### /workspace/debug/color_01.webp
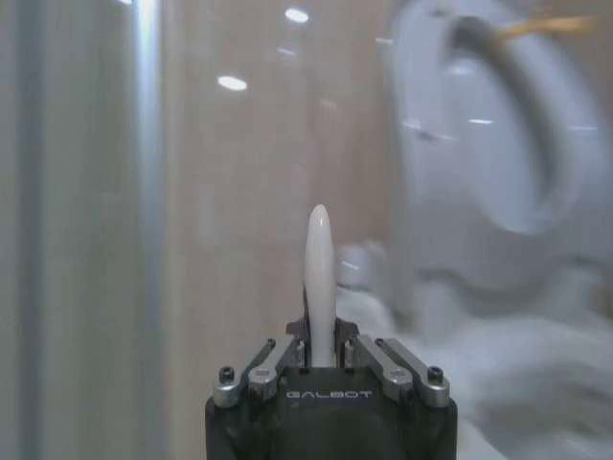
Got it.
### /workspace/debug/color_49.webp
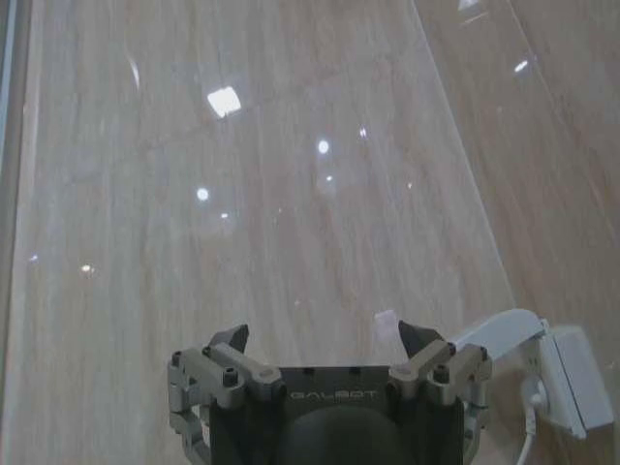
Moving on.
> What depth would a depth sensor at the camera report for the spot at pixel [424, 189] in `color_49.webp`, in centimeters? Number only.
56.9
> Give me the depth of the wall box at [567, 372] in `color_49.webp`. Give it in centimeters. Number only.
32.8
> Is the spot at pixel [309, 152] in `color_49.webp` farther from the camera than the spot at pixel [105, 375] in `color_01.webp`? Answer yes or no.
Yes.
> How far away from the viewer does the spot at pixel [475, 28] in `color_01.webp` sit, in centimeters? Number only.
55.4
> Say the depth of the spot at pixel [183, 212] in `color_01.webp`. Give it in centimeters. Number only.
60.5
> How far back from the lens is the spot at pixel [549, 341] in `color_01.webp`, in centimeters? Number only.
48.0
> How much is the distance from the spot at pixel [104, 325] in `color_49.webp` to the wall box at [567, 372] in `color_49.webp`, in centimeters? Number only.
72.9
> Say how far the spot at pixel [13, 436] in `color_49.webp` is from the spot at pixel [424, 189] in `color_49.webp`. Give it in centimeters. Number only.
82.1
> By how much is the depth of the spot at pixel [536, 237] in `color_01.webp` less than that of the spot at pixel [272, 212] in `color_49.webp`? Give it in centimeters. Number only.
14.2
